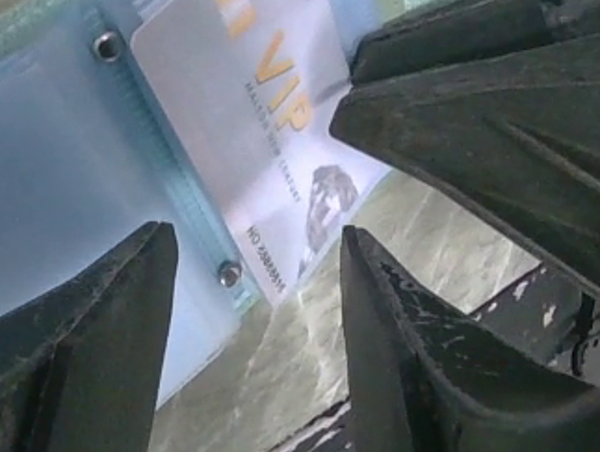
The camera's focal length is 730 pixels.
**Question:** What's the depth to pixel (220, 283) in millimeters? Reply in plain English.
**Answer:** Looking through the camera, pixel (220, 283) is about 191 millimeters away.

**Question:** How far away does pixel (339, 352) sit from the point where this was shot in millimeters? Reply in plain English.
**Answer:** The depth of pixel (339, 352) is 247 millimeters.

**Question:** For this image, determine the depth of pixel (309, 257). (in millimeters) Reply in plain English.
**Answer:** Pixel (309, 257) sits 210 millimeters from the camera.

